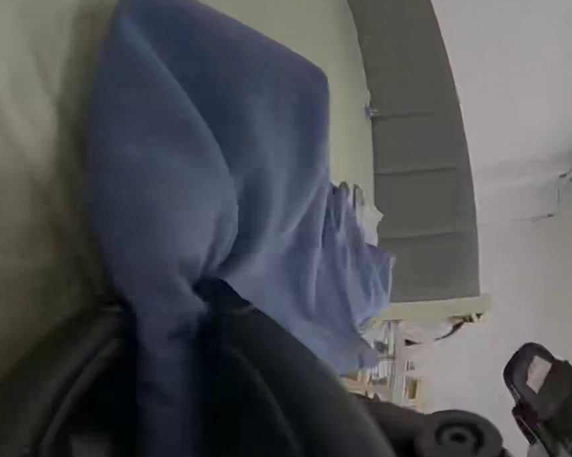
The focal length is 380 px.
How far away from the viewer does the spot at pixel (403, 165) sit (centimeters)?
98.1 centimeters
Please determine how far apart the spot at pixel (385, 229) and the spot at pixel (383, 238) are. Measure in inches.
0.9 inches
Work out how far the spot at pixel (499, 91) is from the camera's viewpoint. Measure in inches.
82.9 inches
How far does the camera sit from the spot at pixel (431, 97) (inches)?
38.7 inches
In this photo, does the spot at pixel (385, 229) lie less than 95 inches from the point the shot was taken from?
yes
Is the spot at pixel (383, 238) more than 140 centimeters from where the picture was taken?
no
